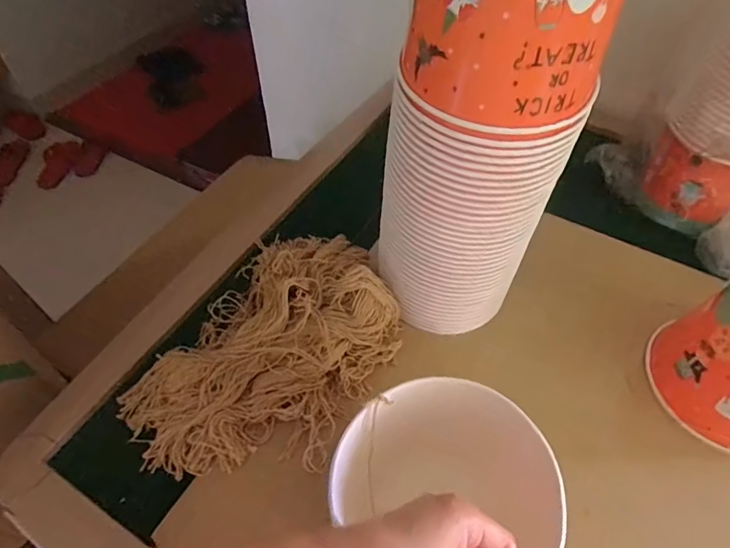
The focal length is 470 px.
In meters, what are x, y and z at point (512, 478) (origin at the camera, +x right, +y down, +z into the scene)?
(0.141, 0.196, 0.452)

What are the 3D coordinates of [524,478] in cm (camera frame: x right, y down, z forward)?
(15.3, 19.6, 45.2)

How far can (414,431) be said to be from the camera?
0.415 metres

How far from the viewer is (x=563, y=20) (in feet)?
0.932

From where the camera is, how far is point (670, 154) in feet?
2.067

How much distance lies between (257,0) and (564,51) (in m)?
0.989

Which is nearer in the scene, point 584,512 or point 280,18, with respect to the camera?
point 584,512

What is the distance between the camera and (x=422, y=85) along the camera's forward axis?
0.348 metres

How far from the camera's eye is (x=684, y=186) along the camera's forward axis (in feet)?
2.062

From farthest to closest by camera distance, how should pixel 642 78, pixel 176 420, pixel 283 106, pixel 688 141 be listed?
pixel 283 106 > pixel 642 78 > pixel 688 141 > pixel 176 420

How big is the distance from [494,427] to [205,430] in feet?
0.928

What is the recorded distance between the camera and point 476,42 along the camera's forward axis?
0.301 metres

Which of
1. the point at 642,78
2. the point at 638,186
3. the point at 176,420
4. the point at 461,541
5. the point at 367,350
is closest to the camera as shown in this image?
the point at 461,541

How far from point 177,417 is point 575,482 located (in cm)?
45.4

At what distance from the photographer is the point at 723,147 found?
55.5cm

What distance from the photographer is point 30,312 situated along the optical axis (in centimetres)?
86.3

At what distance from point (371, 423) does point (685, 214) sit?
54.7 centimetres

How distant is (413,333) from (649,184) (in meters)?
0.409

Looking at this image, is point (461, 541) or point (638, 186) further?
point (638, 186)

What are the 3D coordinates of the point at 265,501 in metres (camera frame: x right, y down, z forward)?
(-0.096, 0.220, 0.455)

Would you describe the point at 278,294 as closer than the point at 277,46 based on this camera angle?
Yes

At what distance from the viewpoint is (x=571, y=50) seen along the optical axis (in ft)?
0.988

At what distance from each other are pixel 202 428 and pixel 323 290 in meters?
0.185
